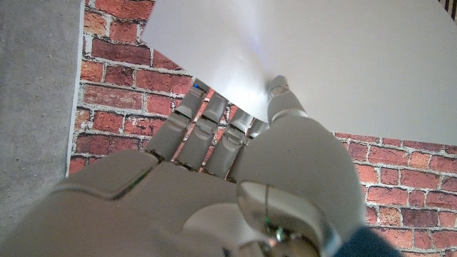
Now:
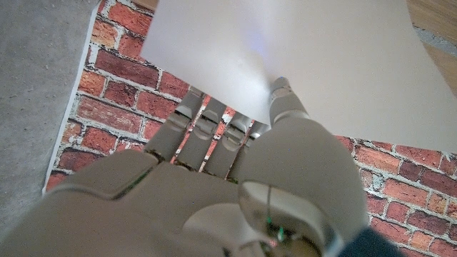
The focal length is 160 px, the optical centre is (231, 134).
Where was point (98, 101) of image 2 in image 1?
[101, 86]
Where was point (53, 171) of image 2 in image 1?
[72, 156]
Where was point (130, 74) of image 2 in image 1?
[124, 57]
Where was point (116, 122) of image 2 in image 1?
[119, 102]
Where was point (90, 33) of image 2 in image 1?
[82, 25]
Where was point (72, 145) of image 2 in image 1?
[85, 131]
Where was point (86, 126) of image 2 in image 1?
[94, 111]
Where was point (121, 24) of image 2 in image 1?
[108, 12]
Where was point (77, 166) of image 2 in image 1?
[92, 148]
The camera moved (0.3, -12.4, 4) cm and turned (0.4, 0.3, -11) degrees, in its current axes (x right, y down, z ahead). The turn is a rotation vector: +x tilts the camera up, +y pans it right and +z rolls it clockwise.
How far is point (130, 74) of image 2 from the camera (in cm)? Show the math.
Same point in image 1: (124, 57)
Lens distortion: small, but non-square pixels can throw off triangulation
Depth by eye ≈ 47.4 cm
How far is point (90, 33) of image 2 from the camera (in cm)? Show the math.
Same point in image 1: (82, 25)
Lens distortion: small, but non-square pixels can throw off triangulation
Depth by eye ≈ 44.3 cm
